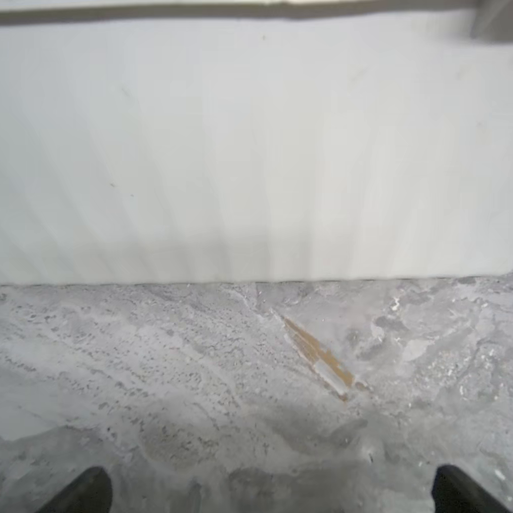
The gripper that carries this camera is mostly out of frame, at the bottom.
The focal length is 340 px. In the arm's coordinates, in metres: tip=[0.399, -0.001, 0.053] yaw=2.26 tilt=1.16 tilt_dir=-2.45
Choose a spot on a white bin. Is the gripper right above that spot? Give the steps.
White bin: pixel (218, 156)
Going straight down, the gripper lands at: (278, 505)
Error right in the image ≈ -0.021 m
Error up in the image ≈ 0.090 m
Image right, in the arm's axes = (cos(yaw), sin(yaw)) = (cos(2.26), sin(2.26)) = (-0.636, 0.772)
Image up, in the arm's axes = (-sin(yaw), cos(yaw)) = (-0.772, -0.636)
Move = error right × image right + error up × image up = -0.021 × (-0.636, 0.772) + 0.090 × (-0.772, -0.636) = (-0.056, -0.073) m
Target = tip + move = (0.399, -0.001) + (-0.056, -0.073) = (0.343, -0.074) m
Length of the move = √((-0.056)² + (-0.073)²) = 0.092 m
Lined up (within 0.02 m)? 0.092 ≥ 0.02, so no
